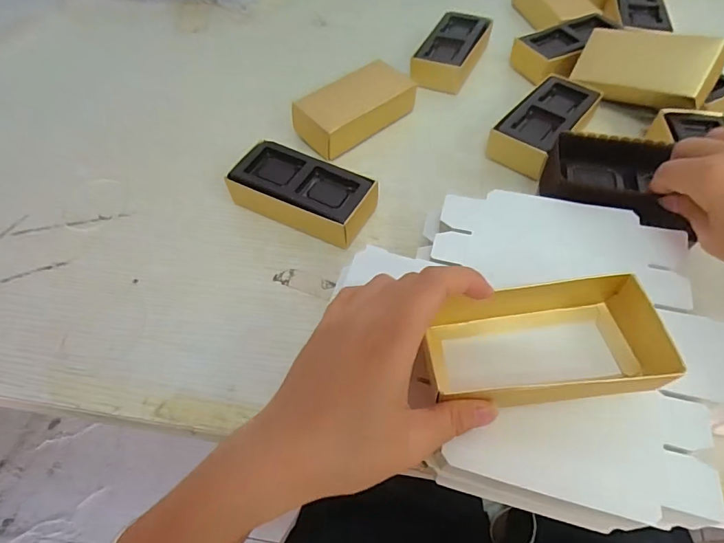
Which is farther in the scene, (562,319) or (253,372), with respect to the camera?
(253,372)

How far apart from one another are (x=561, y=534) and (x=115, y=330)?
0.422m

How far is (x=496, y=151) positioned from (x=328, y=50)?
0.844ft

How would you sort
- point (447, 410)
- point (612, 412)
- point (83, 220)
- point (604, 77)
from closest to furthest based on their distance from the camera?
point (447, 410), point (612, 412), point (83, 220), point (604, 77)

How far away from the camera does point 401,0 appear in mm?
606

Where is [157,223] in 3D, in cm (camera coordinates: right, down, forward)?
(-17.3, -4.0, 37.4)

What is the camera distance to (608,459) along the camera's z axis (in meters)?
0.225

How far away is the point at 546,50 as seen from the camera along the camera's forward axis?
0.464m

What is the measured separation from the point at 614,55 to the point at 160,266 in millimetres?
458

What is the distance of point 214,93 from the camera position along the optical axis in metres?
0.457

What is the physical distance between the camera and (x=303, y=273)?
0.343 meters

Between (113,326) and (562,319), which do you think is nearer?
(562,319)

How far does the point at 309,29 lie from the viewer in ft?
1.838

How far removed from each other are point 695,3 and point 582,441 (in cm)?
65.8

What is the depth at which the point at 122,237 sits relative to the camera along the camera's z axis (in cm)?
36.6

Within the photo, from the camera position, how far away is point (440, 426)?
0.201 metres

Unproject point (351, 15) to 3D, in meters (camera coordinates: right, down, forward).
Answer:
(-0.014, -0.339, 0.585)

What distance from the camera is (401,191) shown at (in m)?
0.390

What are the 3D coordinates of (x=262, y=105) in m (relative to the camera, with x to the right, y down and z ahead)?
(-0.102, -0.171, 0.454)

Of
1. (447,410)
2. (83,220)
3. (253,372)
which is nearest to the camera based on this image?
(447,410)

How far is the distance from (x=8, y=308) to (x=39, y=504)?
2.713 ft

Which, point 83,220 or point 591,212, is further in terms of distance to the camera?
point 83,220

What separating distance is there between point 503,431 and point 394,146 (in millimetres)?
283
